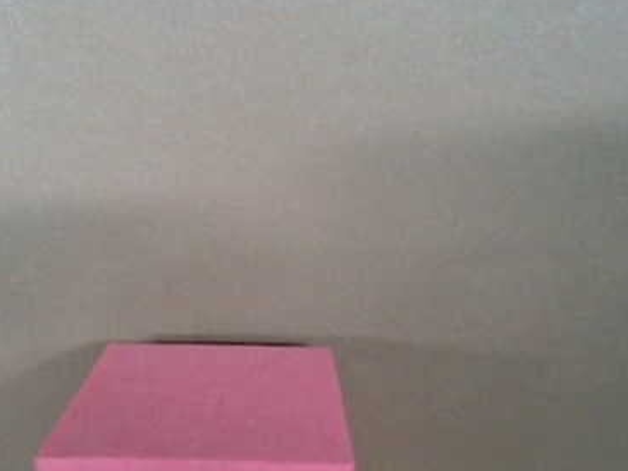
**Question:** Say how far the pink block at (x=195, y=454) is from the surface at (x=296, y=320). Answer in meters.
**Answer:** Somewhere around 0.070 meters.

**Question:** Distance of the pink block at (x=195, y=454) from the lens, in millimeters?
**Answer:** Estimated at 121 millimeters.

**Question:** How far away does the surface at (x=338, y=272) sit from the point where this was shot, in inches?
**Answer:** That's 7.2 inches.

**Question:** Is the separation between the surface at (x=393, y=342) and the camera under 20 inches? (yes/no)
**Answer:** Yes.

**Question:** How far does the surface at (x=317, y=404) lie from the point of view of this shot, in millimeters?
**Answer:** Somewhere near 145 millimeters.

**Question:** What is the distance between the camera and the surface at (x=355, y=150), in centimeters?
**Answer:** Its depth is about 17.7 centimeters.

